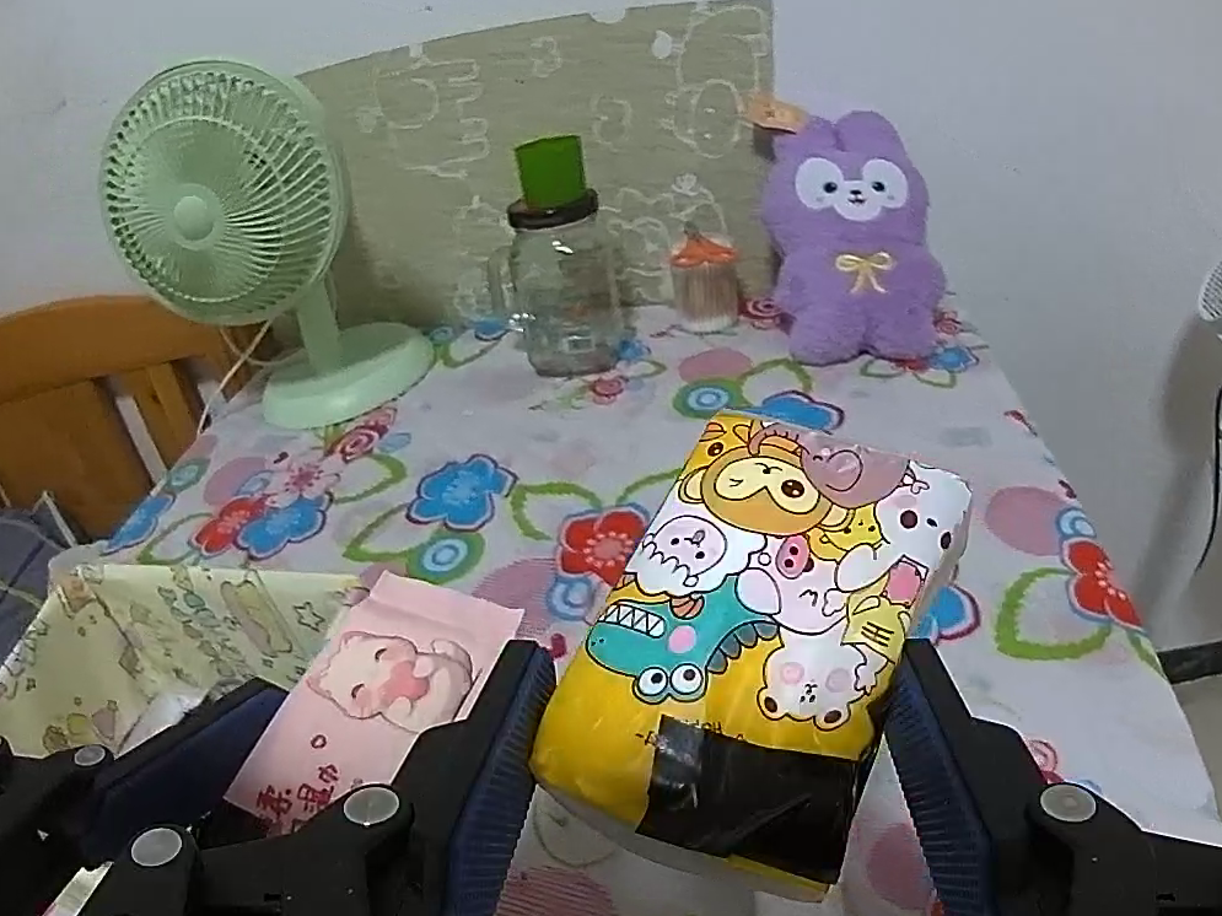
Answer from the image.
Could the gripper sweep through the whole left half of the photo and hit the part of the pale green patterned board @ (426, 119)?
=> Yes.
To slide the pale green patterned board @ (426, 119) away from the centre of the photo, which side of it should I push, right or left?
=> Right.
